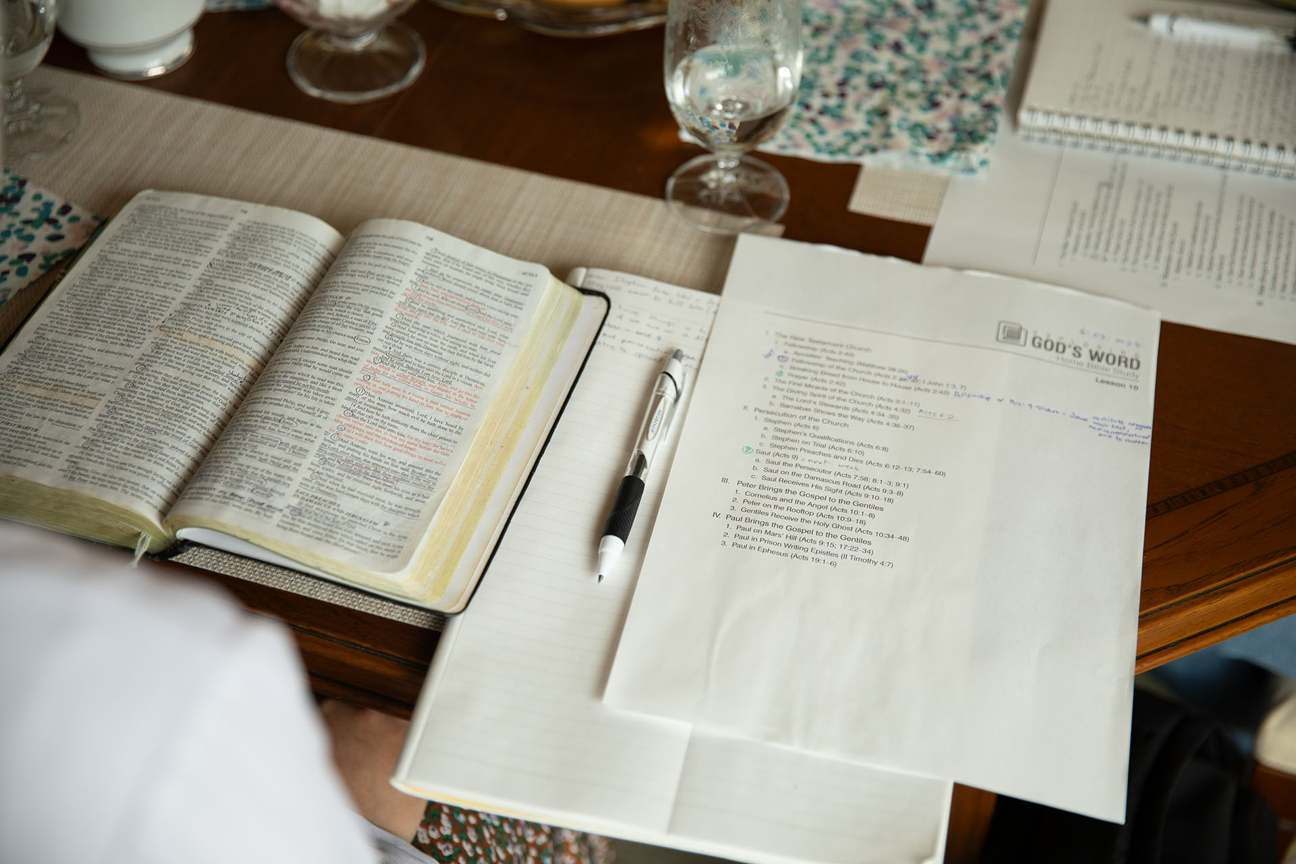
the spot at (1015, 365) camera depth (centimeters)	57.7
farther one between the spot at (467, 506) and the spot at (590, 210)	spot at (590, 210)
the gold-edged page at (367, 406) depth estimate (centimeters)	52.3
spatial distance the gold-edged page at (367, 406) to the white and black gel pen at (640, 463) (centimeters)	12.9
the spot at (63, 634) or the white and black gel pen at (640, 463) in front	spot at (63, 634)
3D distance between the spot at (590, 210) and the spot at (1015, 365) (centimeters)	25.3
